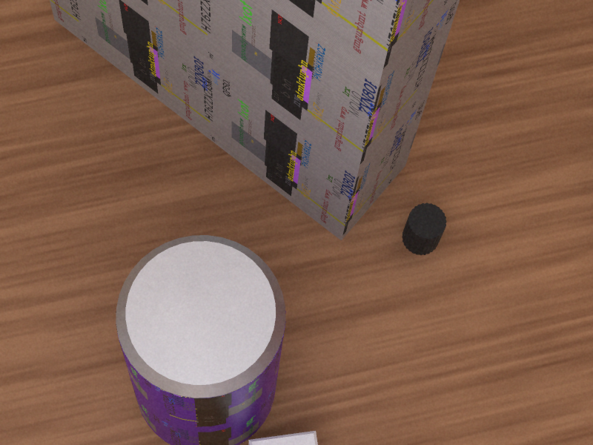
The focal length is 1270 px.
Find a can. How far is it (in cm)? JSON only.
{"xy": [202, 340], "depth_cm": 48.5}
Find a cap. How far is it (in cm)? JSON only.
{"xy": [424, 228], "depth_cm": 61.1}
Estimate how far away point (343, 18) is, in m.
0.45
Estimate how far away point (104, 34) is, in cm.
63.3
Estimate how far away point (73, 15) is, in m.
0.64
